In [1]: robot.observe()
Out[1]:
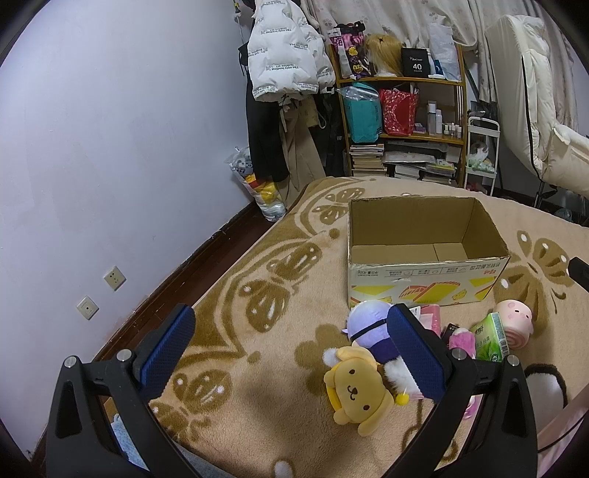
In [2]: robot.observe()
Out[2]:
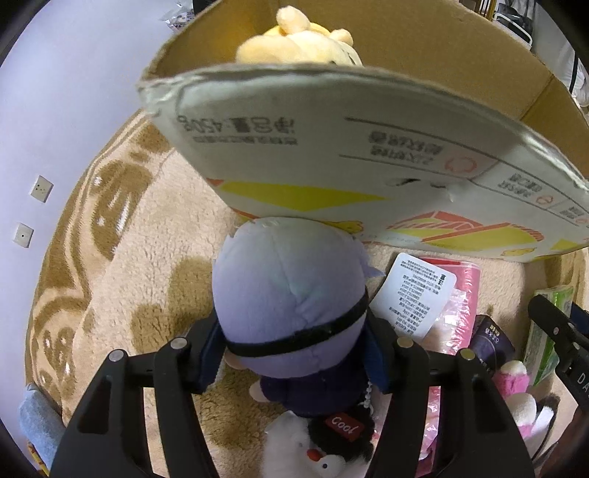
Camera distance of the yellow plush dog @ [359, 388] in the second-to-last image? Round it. About 20 cm from the camera.
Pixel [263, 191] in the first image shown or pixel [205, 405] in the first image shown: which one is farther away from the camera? Pixel [263, 191] in the first image shown, by depth.
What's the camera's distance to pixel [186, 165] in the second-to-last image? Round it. I'd estimate 101 cm.
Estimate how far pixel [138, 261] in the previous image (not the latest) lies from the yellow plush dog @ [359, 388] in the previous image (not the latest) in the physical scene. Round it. It's about 106 cm.
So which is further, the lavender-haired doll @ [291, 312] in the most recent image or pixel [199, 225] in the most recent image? That's pixel [199, 225] in the most recent image.
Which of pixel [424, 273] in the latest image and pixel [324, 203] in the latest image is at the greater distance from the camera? I'd go with pixel [424, 273] in the latest image.
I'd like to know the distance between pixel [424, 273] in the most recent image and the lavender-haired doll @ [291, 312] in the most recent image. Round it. Roughly 8 cm in a straight line.
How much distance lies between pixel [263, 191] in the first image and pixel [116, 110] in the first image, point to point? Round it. roughly 92 cm
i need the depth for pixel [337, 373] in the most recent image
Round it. Depth: 8 cm.
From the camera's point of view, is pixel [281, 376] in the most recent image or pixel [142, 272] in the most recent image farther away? Pixel [142, 272] in the most recent image sits farther back.
